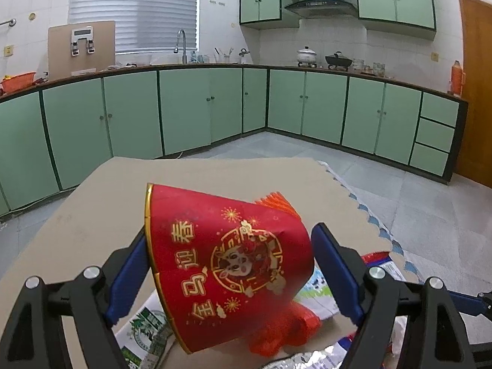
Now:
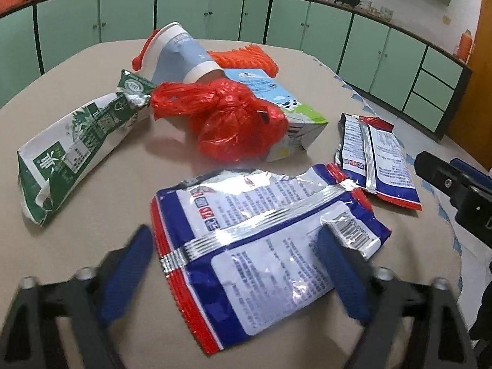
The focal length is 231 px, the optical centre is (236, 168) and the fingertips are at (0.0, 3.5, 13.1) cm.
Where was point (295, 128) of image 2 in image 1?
[323, 320]
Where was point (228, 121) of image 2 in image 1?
[272, 331]
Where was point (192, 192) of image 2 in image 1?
out of view
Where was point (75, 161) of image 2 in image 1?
[149, 366]
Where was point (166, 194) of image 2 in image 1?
out of view
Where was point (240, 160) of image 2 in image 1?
[283, 351]
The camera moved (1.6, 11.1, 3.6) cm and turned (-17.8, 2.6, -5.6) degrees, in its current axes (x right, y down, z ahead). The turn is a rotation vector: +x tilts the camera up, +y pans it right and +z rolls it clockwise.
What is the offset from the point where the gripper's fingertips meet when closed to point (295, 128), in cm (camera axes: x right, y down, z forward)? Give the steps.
In image 1: (323, 320)
Lens distortion: too large to triangulate
Estimated depth: about 16.1 cm
Right of the camera = (x - centre x) * depth / focal length = (295 - 236) * 16.1 / 231 = 4.1 cm
Down from the camera = (y - centre y) * depth / focal length = (128 - 168) * 16.1 / 231 = -2.8 cm
Offset = (right, down, depth) - fingertips = (4.1, -2.8, 16.1) - (0.0, 3.5, 13.1) = (4.1, -6.3, 3.0) cm
Between the fingers? no
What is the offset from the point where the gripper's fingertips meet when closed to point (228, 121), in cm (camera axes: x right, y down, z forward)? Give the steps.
In image 1: (272, 331)
Lens distortion: too large to triangulate
Estimated depth: about 14.6 cm
Right of the camera = (x - centre x) * depth / focal length = (228 - 236) * 14.6 / 231 = -0.5 cm
Down from the camera = (y - centre y) * depth / focal length = (121 - 168) * 14.6 / 231 = -3.0 cm
Offset = (right, down, depth) - fingertips = (-0.5, -3.0, 14.6) - (0.0, 3.5, 13.1) = (-0.5, -6.5, 1.5) cm
Between the fingers? no
